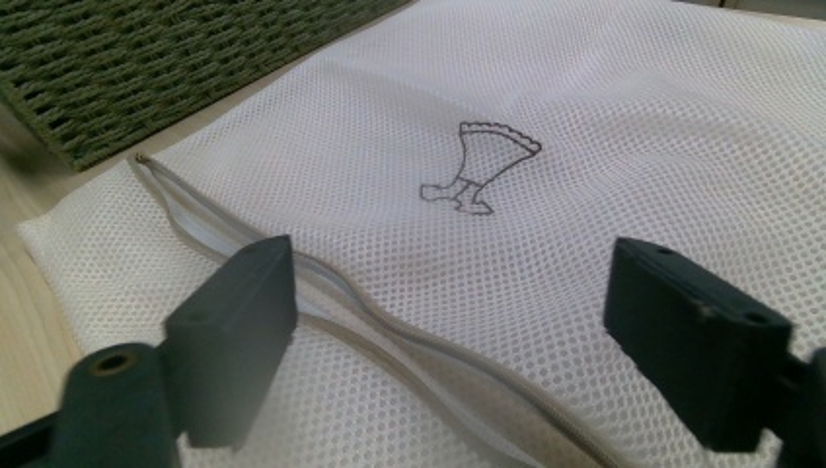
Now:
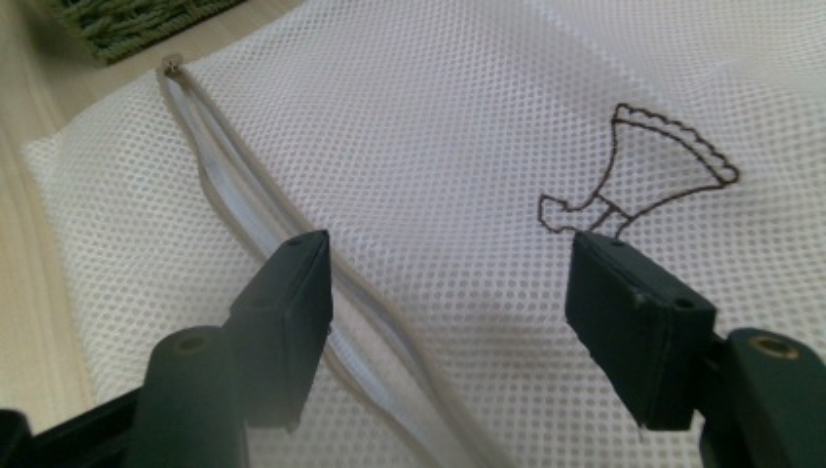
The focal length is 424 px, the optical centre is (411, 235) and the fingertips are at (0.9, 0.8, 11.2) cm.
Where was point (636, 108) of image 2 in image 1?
[471, 122]
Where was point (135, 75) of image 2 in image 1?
[108, 167]
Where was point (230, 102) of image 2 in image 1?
[187, 171]
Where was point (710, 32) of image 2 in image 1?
[511, 76]
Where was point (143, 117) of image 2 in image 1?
[116, 191]
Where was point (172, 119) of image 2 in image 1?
[143, 187]
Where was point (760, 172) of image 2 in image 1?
[552, 141]
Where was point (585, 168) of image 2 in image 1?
[448, 164]
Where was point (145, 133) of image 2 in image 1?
[118, 202]
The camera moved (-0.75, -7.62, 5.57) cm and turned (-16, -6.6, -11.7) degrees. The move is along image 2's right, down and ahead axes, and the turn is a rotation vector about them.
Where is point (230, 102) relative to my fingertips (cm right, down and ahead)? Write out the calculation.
In image 1: (187, 171)
Lens distortion: small
Corrected for the turn = (187, 171) rotated by (16, 6.6, 11.7) degrees = (258, 6)
Parallax in y = 6 - 102 = -96 px
Pixels from centre = 6 - 235 = -229 px
Depth = (focal length * move down - pixels from centre * move ahead) / parallax = (424 * (-7.62) - (-229) * 5.57) / (-96) = (-3230.88 - (-1275.53)) / (-96) = -1955.35 / (-96) = 20.4 cm
Right of the camera = (x - centre x) * depth / focal length = (230 - 411) * 20.4 / 424 = -8.7 cm
Down from the camera = (y - centre y) * depth / focal length = (102 - 235) * 20.4 / 424 = -6.4 cm
Offset = (right, down, depth) - fingertips = (-8.7, -6.4, 20.4) - (0.9, 0.8, 11.2) = (-9.6, -7.2, 9.2) cm
Between the fingers? no
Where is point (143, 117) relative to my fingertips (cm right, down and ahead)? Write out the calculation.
In image 1: (116, 191)
Lens distortion: small
Corrected for the turn = (116, 191) rotated by (16, 6.6, 11.7) degrees = (188, 16)
Parallax in y = 16 - 117 = -101 px
Pixels from centre = 16 - 235 = -219 px
Depth = (focal length * move down - pixels from centre * move ahead) / parallax = (424 * (-7.62) - (-219) * 5.57) / (-101) = (-3230.88 - (-1219.83)) / (-101) = -2011.05 / (-101) = 19.9 cm
Right of the camera = (x - centre x) * depth / focal length = (143 - 411) * 19.9 / 424 = -12.6 cm
Down from the camera = (y - centre y) * depth / focal length = (117 - 235) * 19.9 / 424 = -5.5 cm
Offset = (right, down, depth) - fingertips = (-12.6, -5.5, 19.9) - (0.9, 0.8, 11.2) = (-13.5, -6.3, 8.7) cm
Between the fingers? no
